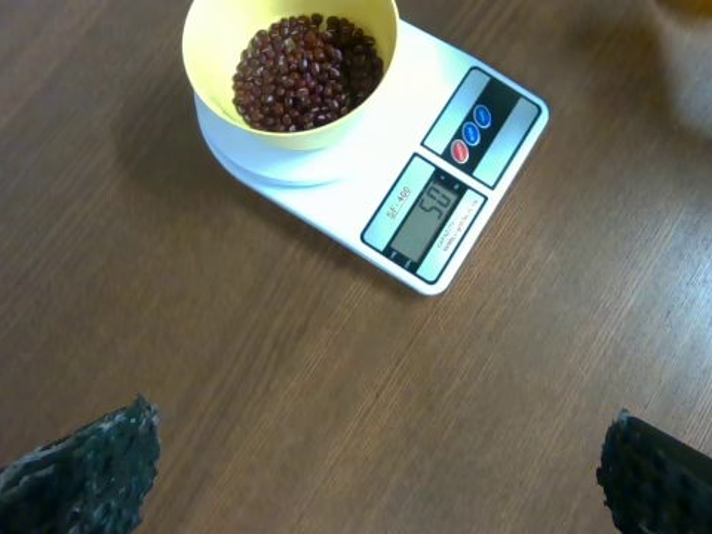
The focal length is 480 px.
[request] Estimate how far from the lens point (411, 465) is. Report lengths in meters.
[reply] Around 0.290 meters
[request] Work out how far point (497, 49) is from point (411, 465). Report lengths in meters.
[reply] Around 0.290 meters
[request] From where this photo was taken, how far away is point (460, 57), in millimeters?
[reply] Around 319 millimeters
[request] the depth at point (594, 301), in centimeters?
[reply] Around 29.7 centimeters
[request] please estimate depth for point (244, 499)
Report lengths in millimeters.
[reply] Around 297 millimeters
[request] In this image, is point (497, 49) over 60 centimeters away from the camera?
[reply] No
